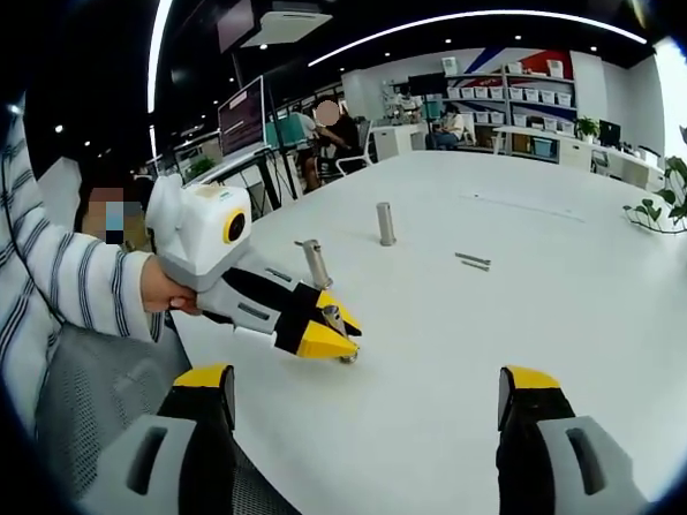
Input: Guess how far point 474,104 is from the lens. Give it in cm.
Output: 393.1 centimetres.
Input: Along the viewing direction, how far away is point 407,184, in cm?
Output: 61.9 centimetres.
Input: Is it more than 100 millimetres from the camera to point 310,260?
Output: Yes.
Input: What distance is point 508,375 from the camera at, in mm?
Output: 80 millimetres.
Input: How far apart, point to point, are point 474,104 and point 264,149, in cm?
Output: 537.9 centimetres.
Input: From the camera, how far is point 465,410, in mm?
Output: 140 millimetres.
